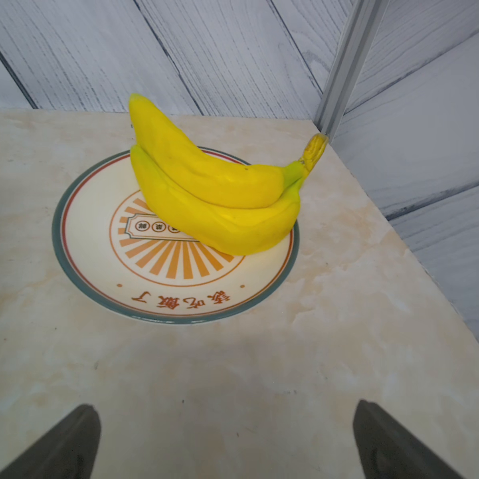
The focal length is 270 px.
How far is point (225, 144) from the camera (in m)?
0.346
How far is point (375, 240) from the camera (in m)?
0.275
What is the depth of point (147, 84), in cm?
37.8
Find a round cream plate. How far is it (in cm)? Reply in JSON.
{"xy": [182, 291], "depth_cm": 19.5}
